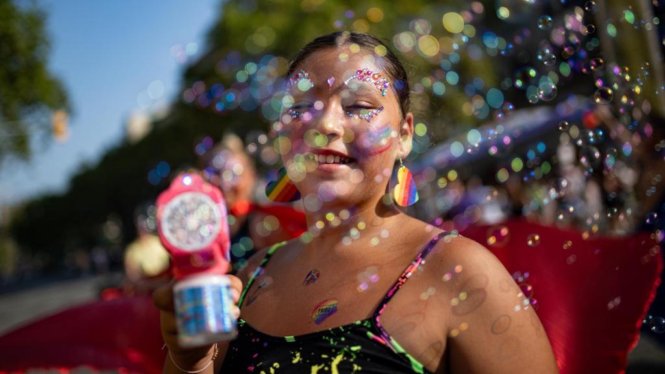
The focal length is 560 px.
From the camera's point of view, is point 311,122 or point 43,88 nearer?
point 311,122

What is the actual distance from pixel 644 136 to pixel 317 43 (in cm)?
199

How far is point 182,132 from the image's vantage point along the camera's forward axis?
75.3 ft

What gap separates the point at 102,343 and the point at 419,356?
86.6 inches

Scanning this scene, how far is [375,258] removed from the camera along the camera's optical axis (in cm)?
141

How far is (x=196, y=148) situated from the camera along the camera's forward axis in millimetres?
2820

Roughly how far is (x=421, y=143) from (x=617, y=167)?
4.17 ft

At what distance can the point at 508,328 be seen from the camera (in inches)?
47.0

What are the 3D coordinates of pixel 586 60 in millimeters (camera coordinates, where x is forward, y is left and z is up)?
(2229, -1015, 504)

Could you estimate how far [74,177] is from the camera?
173 feet

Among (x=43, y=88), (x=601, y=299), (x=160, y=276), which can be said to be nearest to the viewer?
(x=601, y=299)

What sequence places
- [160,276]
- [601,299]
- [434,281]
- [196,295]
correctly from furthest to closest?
[160,276], [601,299], [434,281], [196,295]

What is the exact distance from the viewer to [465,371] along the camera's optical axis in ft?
3.95

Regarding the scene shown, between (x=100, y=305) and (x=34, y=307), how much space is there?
1374 centimetres

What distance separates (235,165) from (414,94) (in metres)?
1.98

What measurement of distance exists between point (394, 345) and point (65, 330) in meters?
2.38

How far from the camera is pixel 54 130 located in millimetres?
14859

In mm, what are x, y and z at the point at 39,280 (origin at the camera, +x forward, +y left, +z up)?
(36062, 18903, -6063)

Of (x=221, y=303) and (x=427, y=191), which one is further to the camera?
(x=427, y=191)

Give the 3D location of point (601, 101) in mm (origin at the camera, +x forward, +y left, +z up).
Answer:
(2008, -966, 307)

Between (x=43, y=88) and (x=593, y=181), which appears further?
(x=43, y=88)

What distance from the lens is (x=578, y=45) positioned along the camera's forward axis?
2.24 m

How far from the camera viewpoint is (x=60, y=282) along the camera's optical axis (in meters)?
29.1
